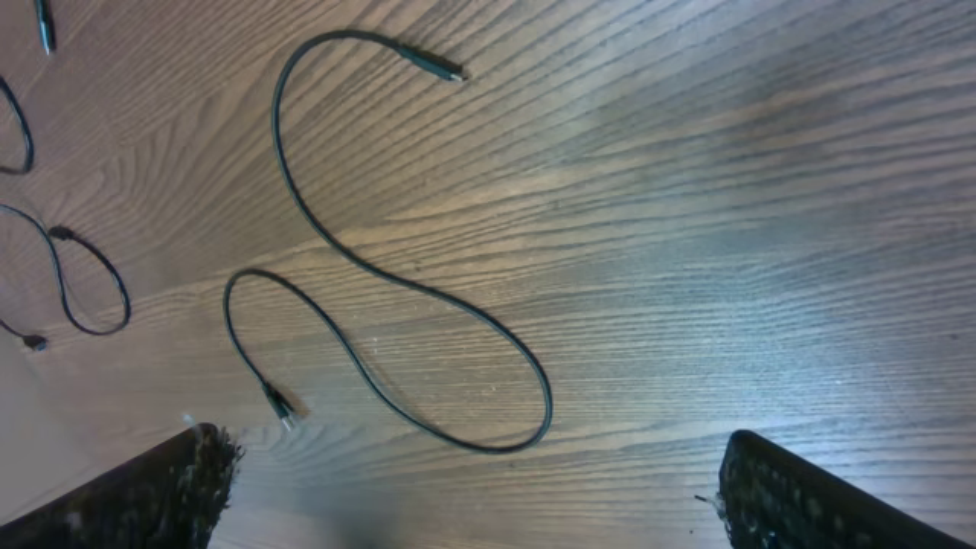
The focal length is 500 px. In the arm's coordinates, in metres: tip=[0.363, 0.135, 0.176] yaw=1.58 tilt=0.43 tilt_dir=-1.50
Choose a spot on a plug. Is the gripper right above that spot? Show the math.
Plug: at (282, 404)
Going straight down, the gripper lands at: (639, 195)
Error right in the image ≈ -0.292 m
Error up in the image ≈ -0.241 m
Image right, in the arm's axes = (cos(yaw), sin(yaw)) = (cos(1.58), sin(1.58)) = (-0.009, 1.000)
Image up, in the arm's axes = (-sin(yaw), cos(yaw)) = (-1.000, -0.009)
Move = error right * image right + error up * image up = -0.292 * (-0.009, 1.000) + (-0.241) * (-1.000, -0.009) = (0.244, -0.290) m
Target = tip + move = (0.363, 0.135) + (0.244, -0.290) = (0.607, -0.155) m
Distance to move = sqrt(0.244^2 + (-0.290)^2) = 0.379 m
Lined up (within 0.02 m)? 0.379 >= 0.02, so no
